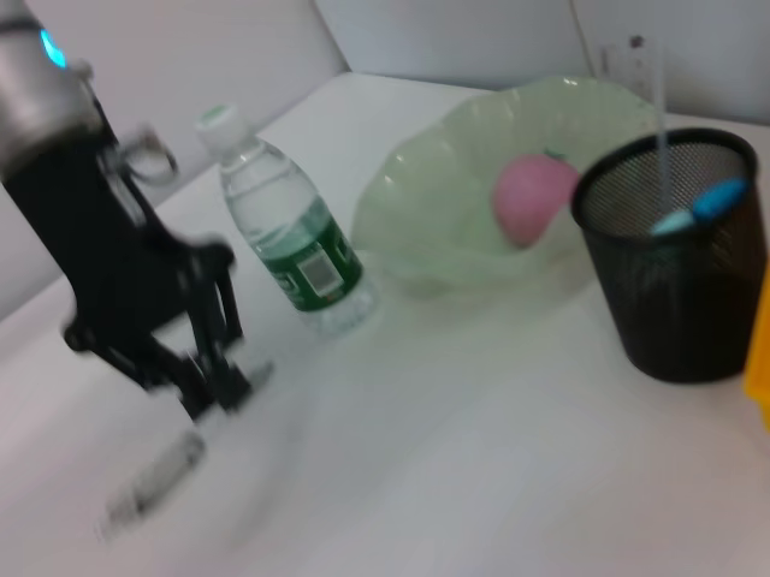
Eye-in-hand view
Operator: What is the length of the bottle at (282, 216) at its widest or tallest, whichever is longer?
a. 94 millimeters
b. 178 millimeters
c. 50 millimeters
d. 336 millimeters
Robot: b. 178 millimeters
